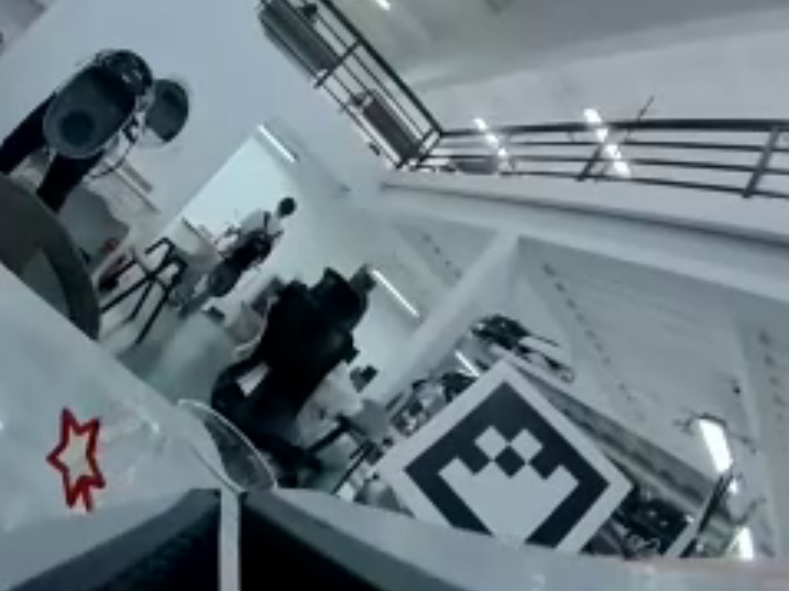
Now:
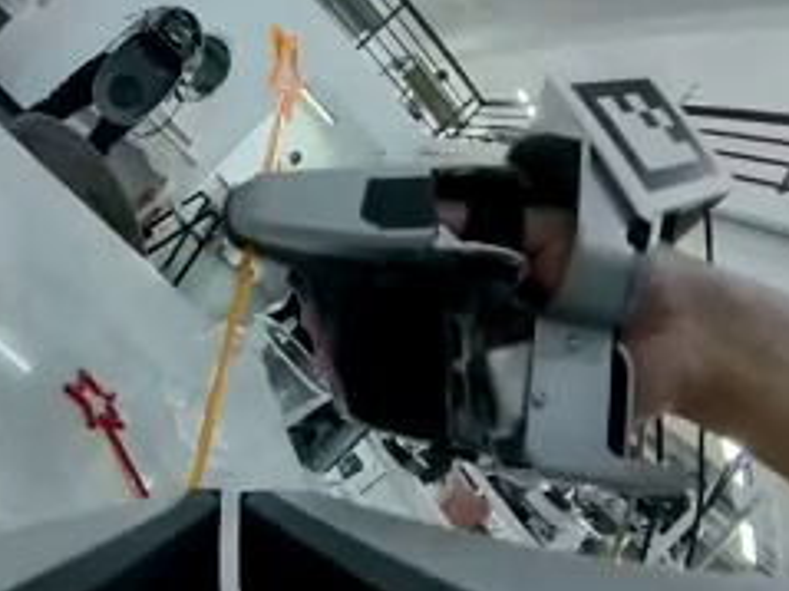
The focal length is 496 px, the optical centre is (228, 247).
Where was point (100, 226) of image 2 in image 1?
[24, 292]
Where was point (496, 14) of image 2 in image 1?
[450, 46]
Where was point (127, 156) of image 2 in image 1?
[84, 203]
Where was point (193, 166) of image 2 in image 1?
[154, 212]
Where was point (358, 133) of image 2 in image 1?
[319, 170]
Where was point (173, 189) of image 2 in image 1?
[135, 237]
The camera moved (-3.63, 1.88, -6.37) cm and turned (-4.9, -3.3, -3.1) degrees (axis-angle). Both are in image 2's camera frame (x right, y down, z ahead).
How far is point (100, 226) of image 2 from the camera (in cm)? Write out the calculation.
Same point in image 1: (24, 292)
Lens distortion: too large to triangulate
Depth ≈ 59.3 cm
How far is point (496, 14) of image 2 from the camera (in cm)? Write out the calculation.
Same point in image 1: (450, 46)
Lens distortion: too large to triangulate
Depth ≈ 703.4 cm
